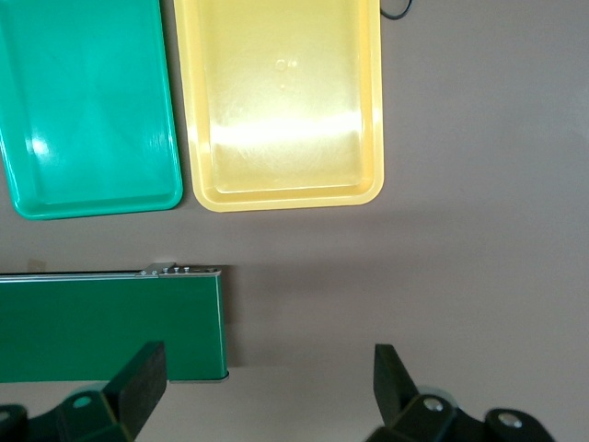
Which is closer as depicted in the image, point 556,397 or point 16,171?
point 16,171

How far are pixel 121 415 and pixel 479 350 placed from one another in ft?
1.88

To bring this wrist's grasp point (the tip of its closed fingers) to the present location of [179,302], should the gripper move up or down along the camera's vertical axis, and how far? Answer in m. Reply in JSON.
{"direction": "down", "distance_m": 0.049}

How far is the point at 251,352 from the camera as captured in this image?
56.2 cm

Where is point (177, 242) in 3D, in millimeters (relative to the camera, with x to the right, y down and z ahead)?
(-181, 30, 537)

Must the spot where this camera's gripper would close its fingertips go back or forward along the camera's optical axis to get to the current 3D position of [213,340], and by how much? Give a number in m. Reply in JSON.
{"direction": "forward", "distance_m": 0.329}

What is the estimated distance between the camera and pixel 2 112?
19.56 inches

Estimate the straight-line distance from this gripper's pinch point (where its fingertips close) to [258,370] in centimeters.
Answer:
44.3

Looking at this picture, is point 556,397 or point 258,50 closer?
point 258,50

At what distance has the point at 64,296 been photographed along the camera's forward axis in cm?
48.3

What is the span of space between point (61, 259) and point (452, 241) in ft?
1.96

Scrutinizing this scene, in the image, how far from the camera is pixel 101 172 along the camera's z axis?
0.52 m

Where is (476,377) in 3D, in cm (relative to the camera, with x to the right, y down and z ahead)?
(28.3, 24.4, 55.7)

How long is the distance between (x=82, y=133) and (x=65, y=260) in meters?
0.20

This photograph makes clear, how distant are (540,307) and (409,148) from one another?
317mm

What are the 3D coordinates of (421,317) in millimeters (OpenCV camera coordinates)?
(190, 145, 544)

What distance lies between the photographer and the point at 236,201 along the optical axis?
50.5 centimetres

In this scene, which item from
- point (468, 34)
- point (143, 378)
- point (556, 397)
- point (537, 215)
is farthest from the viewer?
point (556, 397)

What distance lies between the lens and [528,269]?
52.8 centimetres

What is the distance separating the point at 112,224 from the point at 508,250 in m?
0.59

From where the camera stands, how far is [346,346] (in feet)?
1.82

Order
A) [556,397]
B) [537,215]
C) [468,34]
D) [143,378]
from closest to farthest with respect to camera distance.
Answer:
[143,378]
[468,34]
[537,215]
[556,397]

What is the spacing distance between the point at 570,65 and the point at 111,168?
2.168 ft

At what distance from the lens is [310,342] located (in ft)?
1.82

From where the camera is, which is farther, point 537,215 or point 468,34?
point 537,215

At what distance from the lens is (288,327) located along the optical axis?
553 mm

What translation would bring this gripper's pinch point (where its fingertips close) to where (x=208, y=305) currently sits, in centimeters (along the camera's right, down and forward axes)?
(-11.0, 5.3, 32.1)
